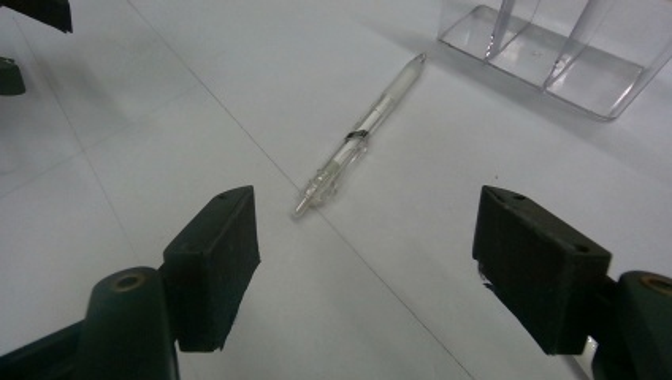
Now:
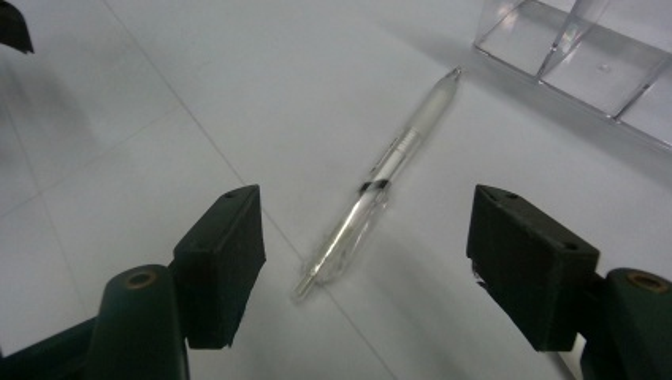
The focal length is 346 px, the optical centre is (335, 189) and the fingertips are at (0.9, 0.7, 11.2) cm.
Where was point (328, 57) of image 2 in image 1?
[320, 46]
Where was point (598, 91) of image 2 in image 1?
[531, 70]
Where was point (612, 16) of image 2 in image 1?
[542, 17]
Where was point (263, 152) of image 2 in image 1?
[270, 117]
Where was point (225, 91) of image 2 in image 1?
[237, 73]
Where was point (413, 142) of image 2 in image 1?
[388, 105]
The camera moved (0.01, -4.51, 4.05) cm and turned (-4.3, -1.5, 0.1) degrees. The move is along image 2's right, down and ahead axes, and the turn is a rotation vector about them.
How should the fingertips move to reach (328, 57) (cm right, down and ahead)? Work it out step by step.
Match in image 1: (320, 46)
Lens distortion: small
Corrected for the turn = (320, 46) rotated by (4.3, 1.5, -0.1) degrees = (328, 15)
Shift in y = 15 − 57 = -42 px
Pixels from centre = 15 − 189 = -174 px
Depth = (focal length × move down − pixels from centre × move ahead) ÷ shift = (346 × (-4.51) − (-174) × 4.05) ÷ (-42) = (-1560.46 − (-704.7)) ÷ (-42) = -855.76 ÷ (-42) = 20.4 cm
Right of the camera = (x − centre x) × depth ÷ focal length = (328 − 335) × 20.4 ÷ 346 = -0.4 cm
Down from the camera = (y − centre y) × depth ÷ focal length = (57 − 189) × 20.4 ÷ 346 = -7.8 cm
Offset = (right, down, depth) − fingertips = (-0.4, -7.8, 20.4) − (0.9, 0.7, 11.2) = (-1.3, -8.5, 9.2) cm
Would closing now pinch that exact spot? no
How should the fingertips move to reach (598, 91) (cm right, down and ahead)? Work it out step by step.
Match in image 1: (531, 70)
Lens distortion: small
Corrected for the turn = (531, 70) rotated by (4.3, 1.5, -0.1) degrees = (549, 38)
Shift in y = 38 − 91 = -53 px
Pixels from centre = 38 − 189 = -151 px
Depth = (focal length × move down − pixels from centre × move ahead) ÷ shift = (346 × (-4.51) − (-151) × 4.05) ÷ (-53) = (-1560.46 − (-611.55)) ÷ (-53) = -948.91 ÷ (-53) = 17.9 cm
Right of the camera ≈ 13.8 cm
Down from the camera ≈ -5.2 cm
Offset = (right, down, depth) − fingertips = (13.8, -5.2, 17.9) − (0.9, 0.7, 11.2) = (12.9, -5.9, 6.7) cm
Would closing now pinch that exact spot? no
